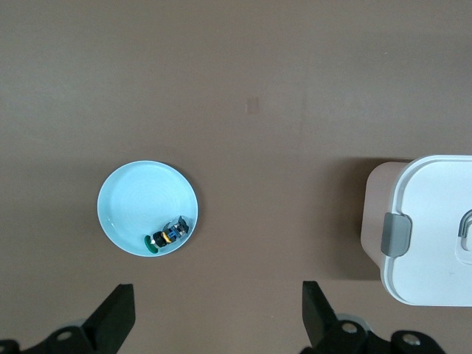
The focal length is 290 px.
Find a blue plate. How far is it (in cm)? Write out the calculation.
Position in the image: (144, 193)
Edges: (97, 208), (198, 208)
Size in pixels = 198 - 97 = 101 px
True size: about 18.5 cm
Depth = focal length * true size / size in pixels = 290 * 18.5 / 101 = 53.1 cm
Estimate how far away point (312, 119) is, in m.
0.531
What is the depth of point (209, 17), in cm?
49.4
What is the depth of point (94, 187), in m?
0.534
